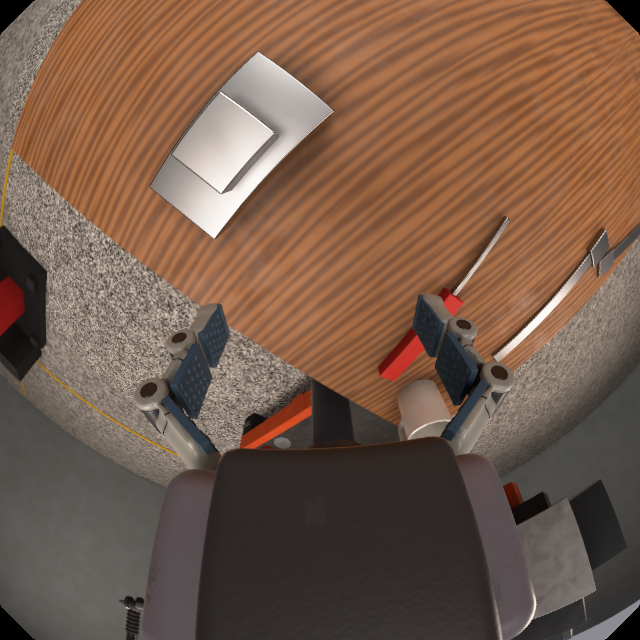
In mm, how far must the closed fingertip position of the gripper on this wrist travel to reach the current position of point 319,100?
164

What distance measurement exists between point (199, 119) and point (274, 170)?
0.08 meters

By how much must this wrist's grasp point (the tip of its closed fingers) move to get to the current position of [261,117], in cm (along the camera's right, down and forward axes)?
(-4.5, -15.3, 1.3)

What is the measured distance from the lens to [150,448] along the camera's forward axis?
7.529 ft

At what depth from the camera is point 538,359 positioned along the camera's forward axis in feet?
5.45

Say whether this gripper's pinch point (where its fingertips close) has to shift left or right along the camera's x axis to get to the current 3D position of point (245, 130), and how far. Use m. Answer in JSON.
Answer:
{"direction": "left", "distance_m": 0.051}

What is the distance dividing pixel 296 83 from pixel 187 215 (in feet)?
0.47

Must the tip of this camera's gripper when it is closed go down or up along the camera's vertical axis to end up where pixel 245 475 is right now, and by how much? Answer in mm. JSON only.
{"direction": "down", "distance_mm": 21}

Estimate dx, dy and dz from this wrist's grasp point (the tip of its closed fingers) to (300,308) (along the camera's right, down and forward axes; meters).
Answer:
(-0.024, -0.011, 0.166)

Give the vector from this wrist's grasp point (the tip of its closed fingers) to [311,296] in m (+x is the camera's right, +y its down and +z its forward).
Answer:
(-0.010, -0.024, 0.157)

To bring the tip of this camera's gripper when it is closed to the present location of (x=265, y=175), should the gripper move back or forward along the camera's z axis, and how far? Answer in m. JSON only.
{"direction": "forward", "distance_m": 0.041}

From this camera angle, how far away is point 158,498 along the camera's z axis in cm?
294.5

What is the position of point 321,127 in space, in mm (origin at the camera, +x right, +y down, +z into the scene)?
(1, -171, 186)

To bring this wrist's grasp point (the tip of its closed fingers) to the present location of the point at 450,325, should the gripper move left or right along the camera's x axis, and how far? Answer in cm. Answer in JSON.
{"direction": "right", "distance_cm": 5.9}

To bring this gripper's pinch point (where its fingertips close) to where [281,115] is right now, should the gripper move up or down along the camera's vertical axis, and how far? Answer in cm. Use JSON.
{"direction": "up", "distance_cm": 15.3}

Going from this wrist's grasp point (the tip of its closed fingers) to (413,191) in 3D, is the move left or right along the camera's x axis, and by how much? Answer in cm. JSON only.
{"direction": "right", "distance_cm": 9.5}

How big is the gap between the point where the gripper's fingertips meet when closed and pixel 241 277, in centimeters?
17.2

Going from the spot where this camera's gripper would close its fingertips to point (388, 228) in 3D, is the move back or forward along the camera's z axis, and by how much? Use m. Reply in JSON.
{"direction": "forward", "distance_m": 0.113}

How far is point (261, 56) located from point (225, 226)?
0.15 meters

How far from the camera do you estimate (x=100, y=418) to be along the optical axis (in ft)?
6.58
